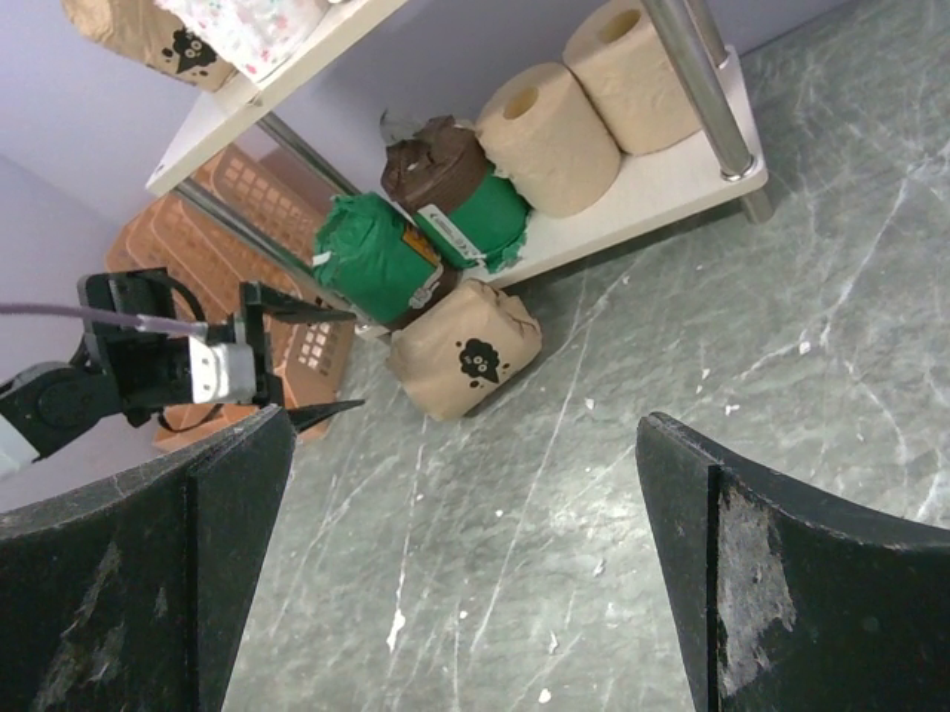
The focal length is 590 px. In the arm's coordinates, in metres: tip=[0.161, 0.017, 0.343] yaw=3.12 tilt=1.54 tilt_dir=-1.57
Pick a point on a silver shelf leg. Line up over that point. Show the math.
Silver shelf leg: pixel (677, 25)
Spot straight below the gripper: (807, 636)
Gap right in the image ≈ 0.075 m, after correcting for the viewing angle (in raw pixels, the point is left of the landing spot)
Gap up in the image ≈ 0.344 m
Image right, in the arm's axes = (cos(yaw), sin(yaw)) = (cos(3.12), sin(3.12)) = (-1.000, 0.022)
Image up, in the arm's axes = (-sin(yaw), cos(yaw)) = (-0.022, -1.000)
Move = gap right · image right + gap up · image up = 0.075 · (-1.000, 0.022) + 0.344 · (-0.022, -1.000) = (-0.083, -0.342) m
New position = tip + move = (0.161, 0.017) + (-0.083, -0.342) = (0.078, -0.325) m
Distance to move = √((-0.083)² + (-0.342)²) = 0.352 m
Lined up to begin with (within 0.02 m)? 0.352 ≥ 0.02, so no
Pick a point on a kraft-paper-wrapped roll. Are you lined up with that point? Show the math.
Kraft-paper-wrapped roll: pixel (542, 132)
Spot straight below the gripper: (807, 636)
Gap right in the image ≈ -0.063 m
Gap up in the image ≈ 0.404 m
Image right, in the arm's axes = (cos(yaw), sin(yaw)) = (cos(3.12), sin(3.12)) = (-1.000, 0.022)
Image up, in the arm's axes = (-sin(yaw), cos(yaw)) = (-0.022, -1.000)
Move = gap right · image right + gap up · image up = -0.063 · (-1.000, 0.022) + 0.404 · (-0.022, -1.000) = (0.054, -0.405) m
New position = tip + move = (0.161, 0.017) + (0.054, -0.405) = (0.215, -0.388) m
Distance to move = √(0.054² + (-0.405)²) = 0.409 m
Lined up (within 0.02 m)? 0.409 ≥ 0.02, so no
